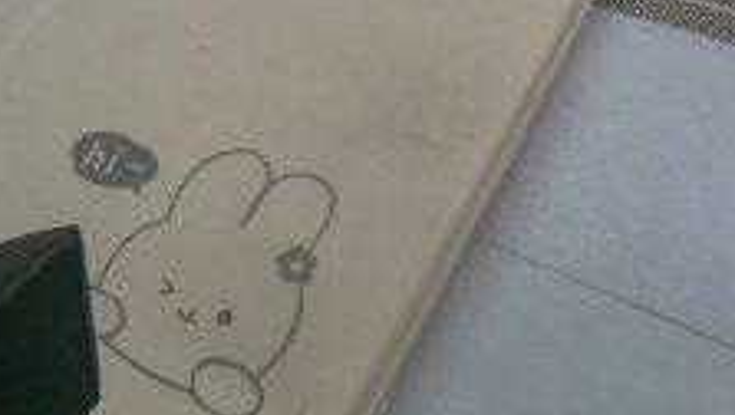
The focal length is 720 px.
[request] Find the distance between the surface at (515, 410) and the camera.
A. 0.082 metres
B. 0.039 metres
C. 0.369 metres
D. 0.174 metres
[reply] D
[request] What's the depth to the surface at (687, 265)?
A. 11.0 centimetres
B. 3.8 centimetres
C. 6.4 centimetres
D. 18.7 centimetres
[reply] D
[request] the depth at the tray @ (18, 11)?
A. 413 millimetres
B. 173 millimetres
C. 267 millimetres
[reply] C
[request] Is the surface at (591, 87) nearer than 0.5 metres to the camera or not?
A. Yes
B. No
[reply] A
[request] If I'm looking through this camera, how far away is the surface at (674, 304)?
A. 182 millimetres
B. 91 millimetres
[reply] A
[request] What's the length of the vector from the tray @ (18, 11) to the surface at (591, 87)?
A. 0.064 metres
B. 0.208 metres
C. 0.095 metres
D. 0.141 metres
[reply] B
